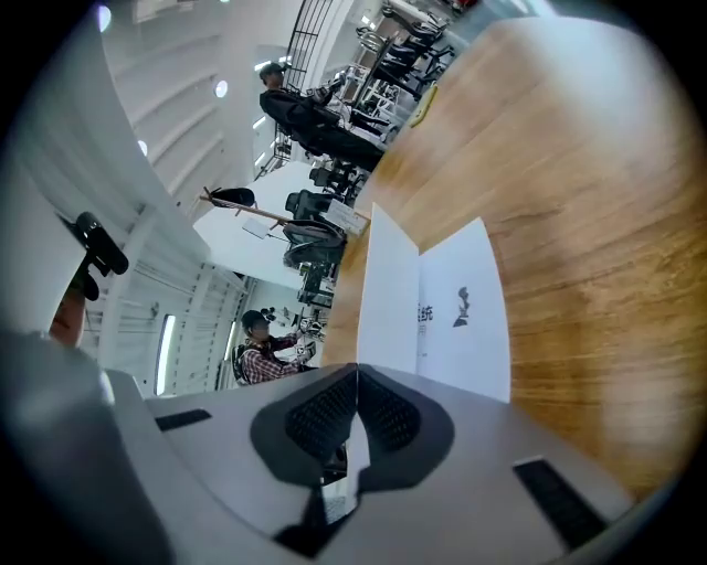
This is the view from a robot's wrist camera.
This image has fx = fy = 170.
### What's farther from the viewpoint: the surface at <405, 195> or the inner page at <470, 309>?
The surface at <405, 195>

### What distance is the surface at <438, 135> from the camera at? Spell it out.
Twenty-seven centimetres

### the camera and the surface at <275, 274> more than 600 centimetres apart? Yes or no?
No

### Distance of the inner page at <470, 309> relative to the surface at <275, 274>? Spell it out.
Three hundred thirty-nine centimetres

### Estimate depth: the surface at <456, 327>. Spell it out.
Fifteen centimetres

### Estimate the true distance between the surface at <438, 135> and the surface at <405, 195>. Spell it out.
Sixteen centimetres

